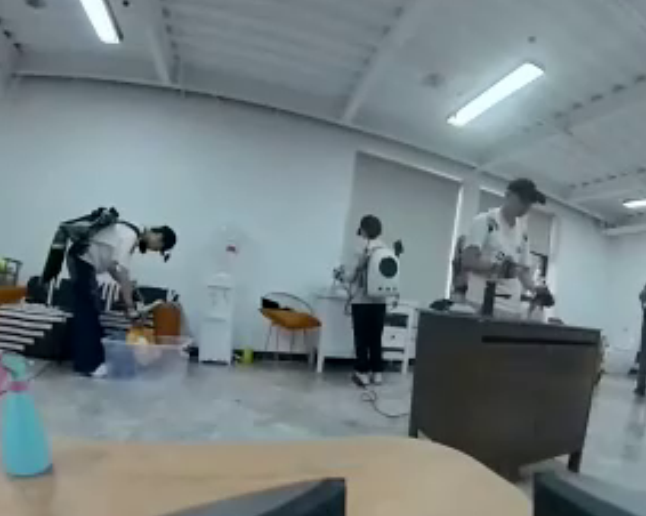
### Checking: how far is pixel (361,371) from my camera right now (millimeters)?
The depth is 2939 mm.

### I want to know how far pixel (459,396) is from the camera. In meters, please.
Roughly 1.082 m.

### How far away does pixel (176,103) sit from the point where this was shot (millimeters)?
About 3603 mm from the camera.

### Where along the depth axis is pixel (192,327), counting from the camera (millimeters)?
About 3448 mm from the camera.

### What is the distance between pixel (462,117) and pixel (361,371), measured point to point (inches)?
roughly 96.3 in

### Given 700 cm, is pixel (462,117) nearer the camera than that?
Yes

